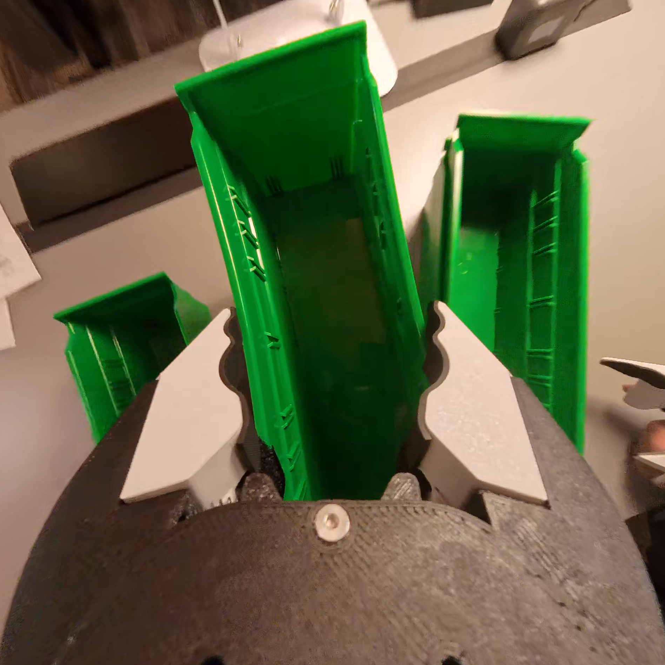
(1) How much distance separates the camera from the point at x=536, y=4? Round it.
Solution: 0.31 m.
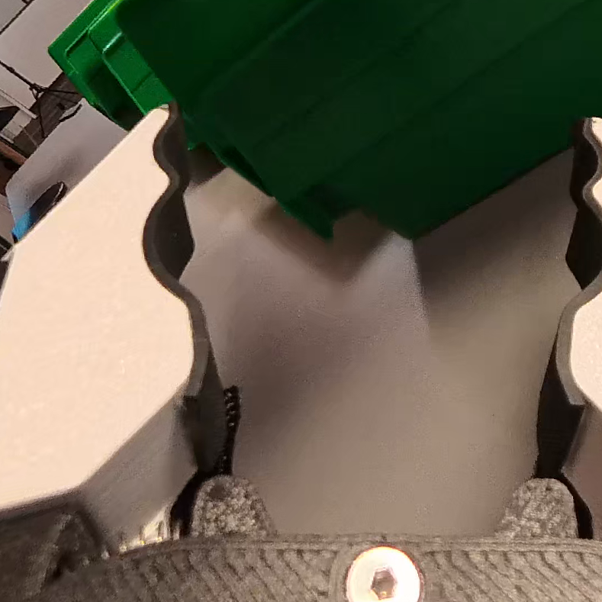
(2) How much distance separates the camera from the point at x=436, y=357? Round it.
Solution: 0.20 m.
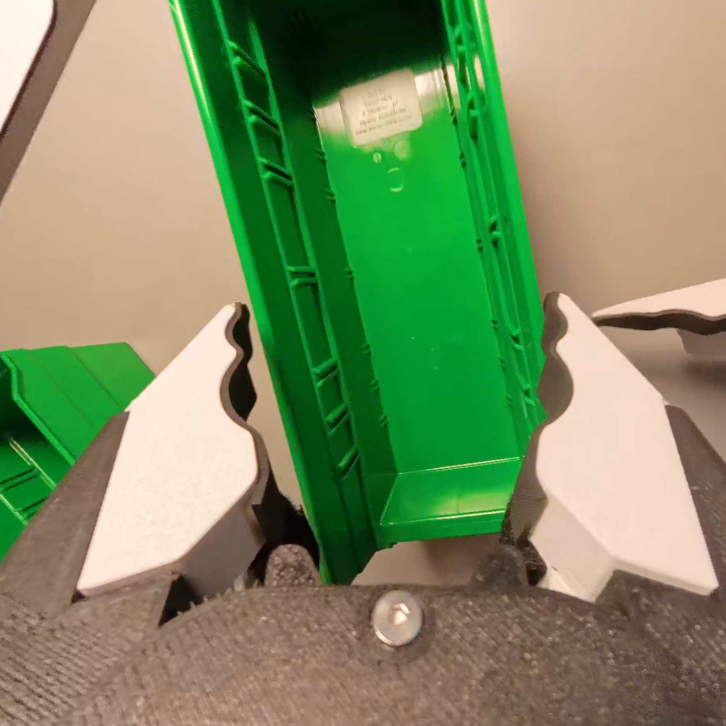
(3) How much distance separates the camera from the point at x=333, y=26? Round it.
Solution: 0.20 m.
